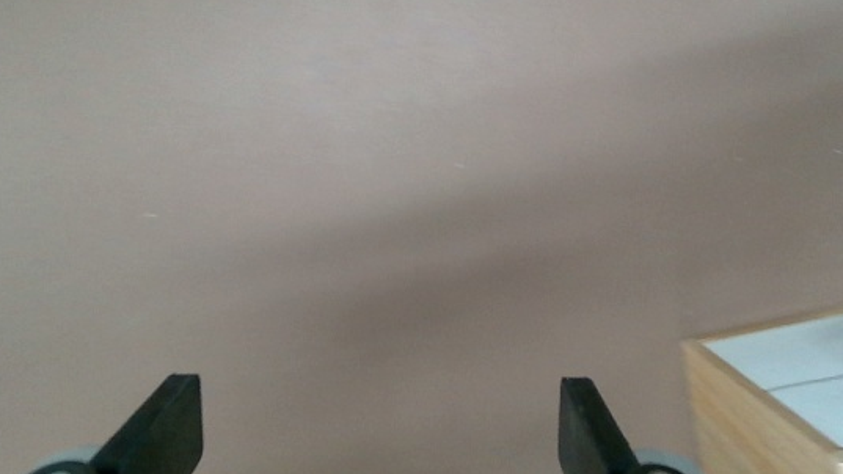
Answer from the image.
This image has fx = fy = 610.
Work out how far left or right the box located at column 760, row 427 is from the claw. 26.4 cm to the right.
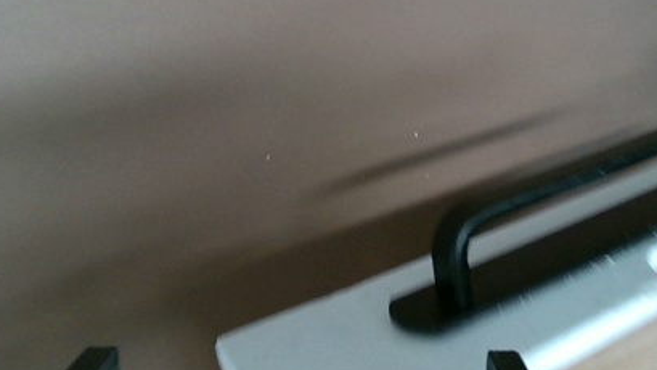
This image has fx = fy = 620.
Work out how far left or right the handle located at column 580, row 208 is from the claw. 11.7 cm to the right.
